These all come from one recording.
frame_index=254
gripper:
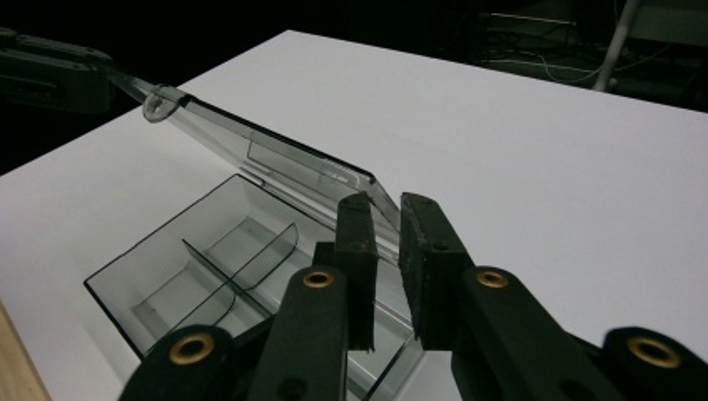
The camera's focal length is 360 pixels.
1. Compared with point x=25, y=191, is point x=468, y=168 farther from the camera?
No.
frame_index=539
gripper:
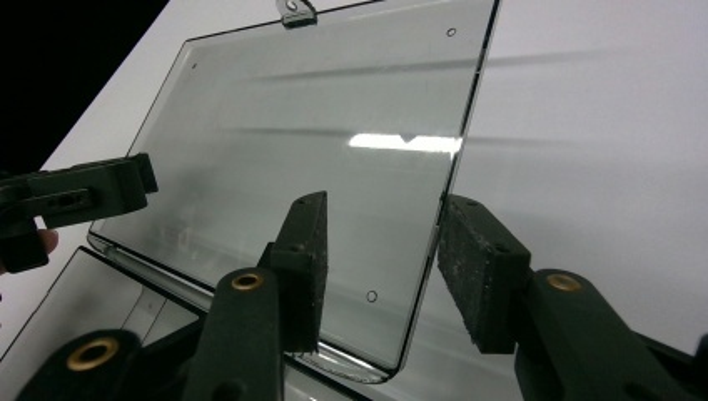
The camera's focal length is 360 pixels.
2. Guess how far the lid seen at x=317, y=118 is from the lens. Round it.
8 inches.
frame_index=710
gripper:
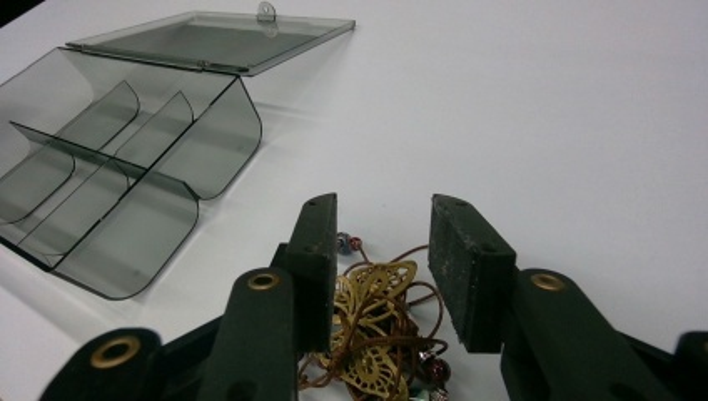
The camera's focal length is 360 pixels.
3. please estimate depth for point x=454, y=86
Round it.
9 inches.
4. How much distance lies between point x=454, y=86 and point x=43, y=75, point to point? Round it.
11 inches.
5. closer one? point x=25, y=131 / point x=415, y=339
Point x=415, y=339.
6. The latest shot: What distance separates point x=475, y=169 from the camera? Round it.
7 inches.
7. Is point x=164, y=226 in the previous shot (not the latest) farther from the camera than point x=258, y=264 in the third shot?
Yes.
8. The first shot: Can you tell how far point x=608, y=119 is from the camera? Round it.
14 inches.
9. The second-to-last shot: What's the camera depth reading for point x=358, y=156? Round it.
7 inches.
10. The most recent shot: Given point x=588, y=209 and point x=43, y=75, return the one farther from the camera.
Point x=43, y=75.
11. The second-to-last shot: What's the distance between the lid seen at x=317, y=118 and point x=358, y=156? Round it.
2 inches.
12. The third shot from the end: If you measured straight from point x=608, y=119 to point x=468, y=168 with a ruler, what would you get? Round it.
6 inches.
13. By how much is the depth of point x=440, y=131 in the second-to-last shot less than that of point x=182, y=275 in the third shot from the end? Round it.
4 inches.
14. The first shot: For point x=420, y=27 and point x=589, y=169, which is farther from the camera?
Point x=420, y=27.
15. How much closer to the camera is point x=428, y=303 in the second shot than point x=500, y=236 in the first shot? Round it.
5 inches.
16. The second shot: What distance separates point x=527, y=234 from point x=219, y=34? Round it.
13 inches.
